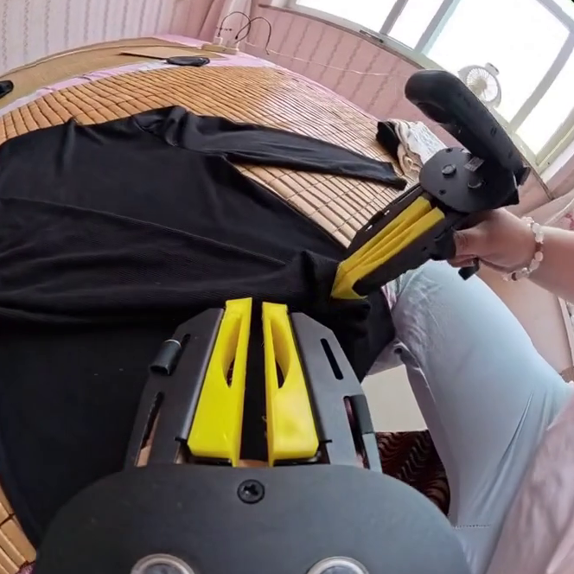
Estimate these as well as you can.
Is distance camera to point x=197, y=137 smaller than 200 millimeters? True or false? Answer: false
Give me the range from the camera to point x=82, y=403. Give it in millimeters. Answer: ~129 millimeters
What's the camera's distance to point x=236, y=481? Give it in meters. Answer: ~0.044 meters
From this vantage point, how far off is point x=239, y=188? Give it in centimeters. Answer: ~30.4 centimeters
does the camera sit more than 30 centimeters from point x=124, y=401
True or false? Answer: false
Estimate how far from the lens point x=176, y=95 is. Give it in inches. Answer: ~17.4 inches
